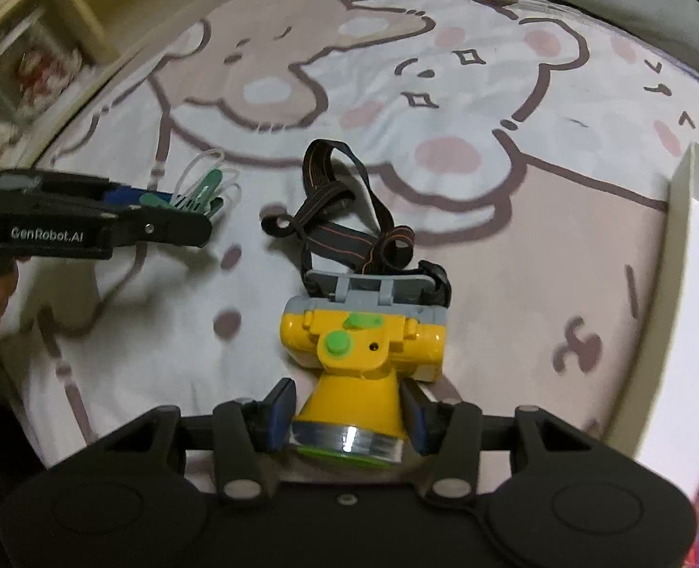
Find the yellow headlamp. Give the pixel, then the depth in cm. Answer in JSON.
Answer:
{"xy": [361, 349], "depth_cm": 11.7}

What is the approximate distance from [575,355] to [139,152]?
1.317ft

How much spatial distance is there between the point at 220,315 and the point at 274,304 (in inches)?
1.41

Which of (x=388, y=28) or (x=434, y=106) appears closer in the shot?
(x=434, y=106)

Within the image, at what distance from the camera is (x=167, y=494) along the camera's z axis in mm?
48

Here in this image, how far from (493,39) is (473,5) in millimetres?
87

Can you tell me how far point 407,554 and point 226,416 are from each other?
6.1cm

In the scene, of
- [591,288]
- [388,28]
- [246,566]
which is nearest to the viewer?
[246,566]

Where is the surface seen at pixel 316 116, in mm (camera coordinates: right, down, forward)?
(-29, -150, 294)

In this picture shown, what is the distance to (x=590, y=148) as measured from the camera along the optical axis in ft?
0.736

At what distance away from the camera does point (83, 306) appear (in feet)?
0.735

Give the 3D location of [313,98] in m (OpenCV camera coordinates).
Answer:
(-0.035, -0.179, 0.311)

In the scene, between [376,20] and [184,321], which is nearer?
[184,321]

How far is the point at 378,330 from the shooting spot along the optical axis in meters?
0.122

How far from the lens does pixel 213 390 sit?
189mm

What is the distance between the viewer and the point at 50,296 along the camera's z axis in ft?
0.764

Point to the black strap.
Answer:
(342, 224)

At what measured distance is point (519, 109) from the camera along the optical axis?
255 mm

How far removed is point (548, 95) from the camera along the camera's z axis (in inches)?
10.10
